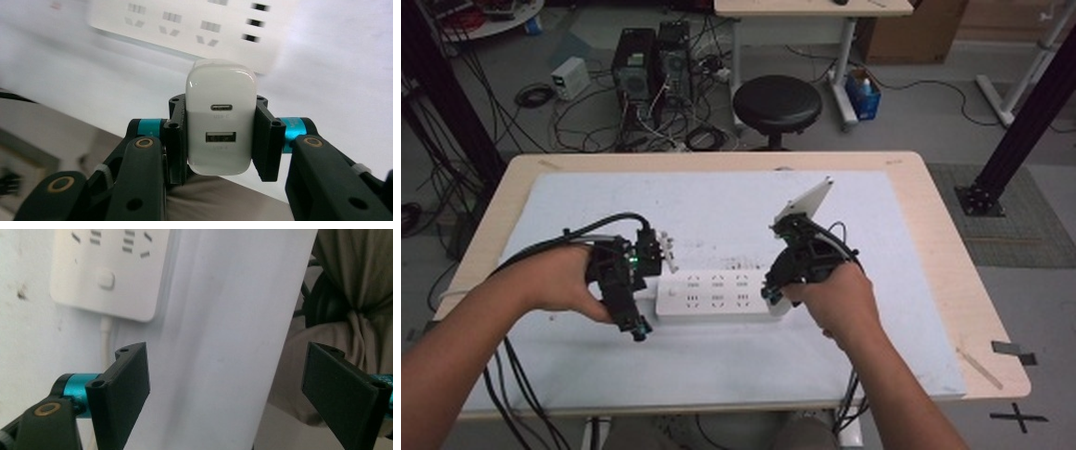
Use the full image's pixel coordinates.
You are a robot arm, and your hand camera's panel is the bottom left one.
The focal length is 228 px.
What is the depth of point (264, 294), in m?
0.223
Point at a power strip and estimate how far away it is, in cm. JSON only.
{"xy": [113, 272], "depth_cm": 18.2}
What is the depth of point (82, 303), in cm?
18.5
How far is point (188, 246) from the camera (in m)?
0.209
